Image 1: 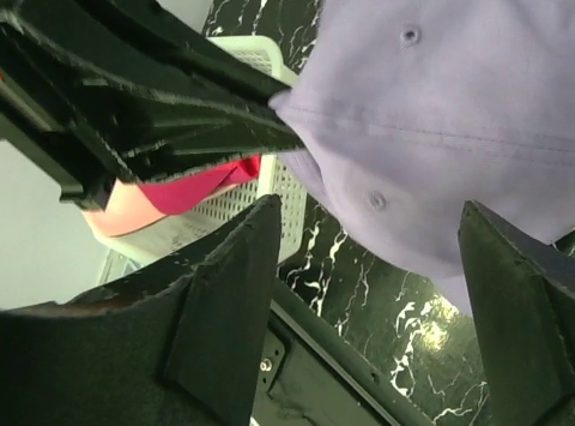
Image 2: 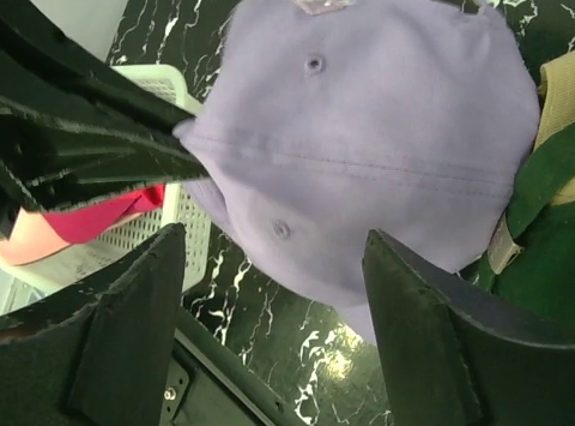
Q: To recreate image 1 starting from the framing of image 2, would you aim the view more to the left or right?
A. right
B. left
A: B
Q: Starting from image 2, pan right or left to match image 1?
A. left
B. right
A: A
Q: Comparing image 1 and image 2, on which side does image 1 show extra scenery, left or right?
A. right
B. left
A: B
